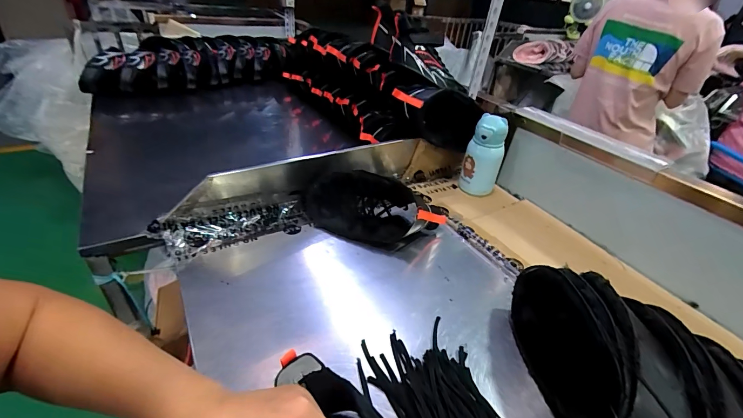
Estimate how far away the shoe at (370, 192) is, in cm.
64.4
